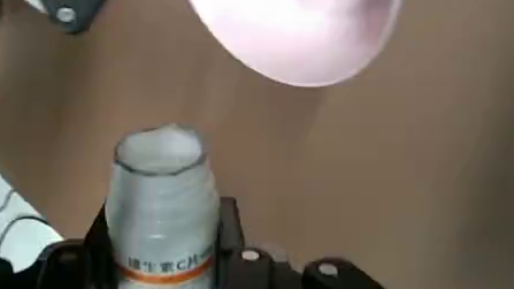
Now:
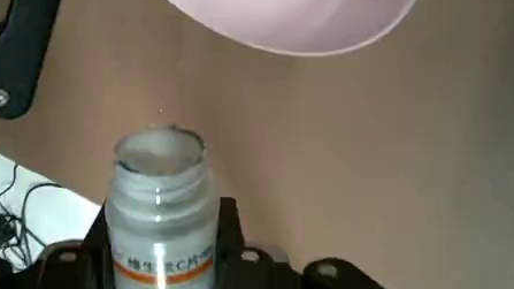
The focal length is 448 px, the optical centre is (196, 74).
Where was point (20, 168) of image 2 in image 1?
[14, 195]
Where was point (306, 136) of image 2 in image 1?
[294, 223]
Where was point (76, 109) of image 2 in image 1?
[87, 148]
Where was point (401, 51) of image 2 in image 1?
[399, 158]
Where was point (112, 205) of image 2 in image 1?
moved
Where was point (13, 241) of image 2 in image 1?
out of view
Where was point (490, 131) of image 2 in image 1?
[471, 258]
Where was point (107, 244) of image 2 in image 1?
on the gripper
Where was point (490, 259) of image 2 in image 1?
out of view
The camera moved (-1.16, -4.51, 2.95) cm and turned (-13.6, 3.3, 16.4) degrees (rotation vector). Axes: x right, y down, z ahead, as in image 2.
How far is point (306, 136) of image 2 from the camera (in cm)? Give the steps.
Match in image 1: (294, 223)
Lens distortion: small
With the camera's turn undone = (294, 223) rotated by (13.6, -3.3, -16.4) degrees = (285, 84)
Parallax in y = 84 − 136 = -52 px
Pixels from centre = 84 − 74 = 10 px
Depth = (focal length × move down − pixels from centre × move ahead) / parallax = (448 × (-4.51) − 10 × 2.95) / (-52) = (-2020.48 − 29.5) / (-52) = -2049.98 / (-52) = 39.4 cm
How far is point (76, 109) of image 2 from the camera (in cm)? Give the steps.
Match in image 1: (87, 148)
Lens distortion: small
With the camera's turn undone = (87, 148) rotated by (13.6, -3.3, -16.4) degrees = (72, 74)
Parallax in y = 74 − 109 = -35 px
Pixels from centre = 74 − 74 = 0 px
Depth = (focal length × move down − pixels from centre × move ahead) / parallax = (448 × (-4.51) − 0 × 2.95) / (-35) = (-2020.48 − 0) / (-35) = -2020.48 / (-35) = 57.7 cm
